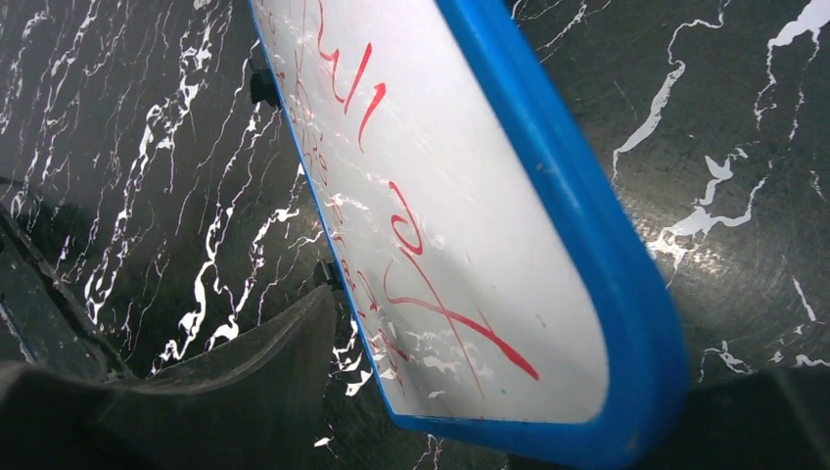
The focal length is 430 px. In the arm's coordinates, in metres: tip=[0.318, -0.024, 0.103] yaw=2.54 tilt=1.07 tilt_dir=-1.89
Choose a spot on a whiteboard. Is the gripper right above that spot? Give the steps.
Whiteboard: pixel (480, 318)
Where the gripper would land: (477, 290)
Gap right in the picture ~ 0.047 m
Gap up in the picture ~ -0.007 m
Picture right, in the arm's axes = (cos(yaw), sin(yaw)) = (cos(2.54), sin(2.54)) = (-0.824, 0.566)
Picture up, in the arm's axes = (-sin(yaw), cos(yaw)) = (-0.566, -0.824)
Move = gap right * picture right + gap up * picture up = 0.047 * (-0.824, 0.566) + (-0.007) * (-0.566, -0.824) = (-0.035, 0.032) m
Goal = tip + move = (0.318, -0.024) + (-0.035, 0.032) = (0.283, 0.008) m
Distance to move = sqrt((-0.035)**2 + 0.032**2) = 0.047 m
Lined up (within 0.02 m)? 0.047 >= 0.02, so no
